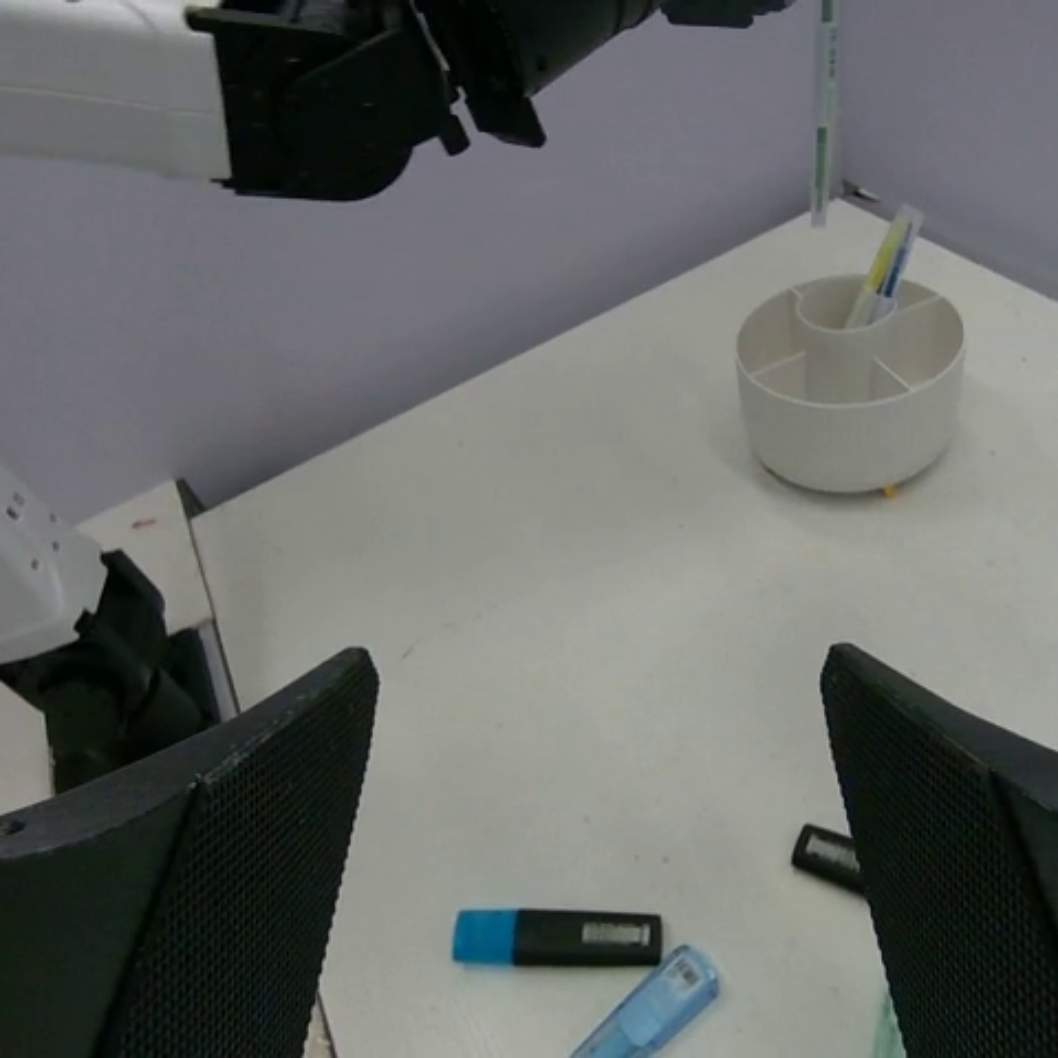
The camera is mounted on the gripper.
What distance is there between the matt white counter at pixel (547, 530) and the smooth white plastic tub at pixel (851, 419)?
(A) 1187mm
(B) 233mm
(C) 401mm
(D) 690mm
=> B
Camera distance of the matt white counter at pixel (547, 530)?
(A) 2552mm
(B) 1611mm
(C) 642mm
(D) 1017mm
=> C
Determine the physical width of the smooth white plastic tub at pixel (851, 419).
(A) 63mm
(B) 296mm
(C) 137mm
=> C
